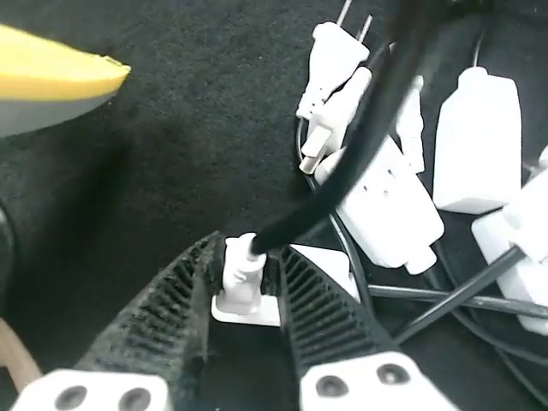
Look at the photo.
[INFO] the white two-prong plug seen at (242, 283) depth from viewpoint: 12.2cm
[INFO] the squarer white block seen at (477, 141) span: 5.5cm
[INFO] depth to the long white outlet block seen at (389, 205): 14.1cm
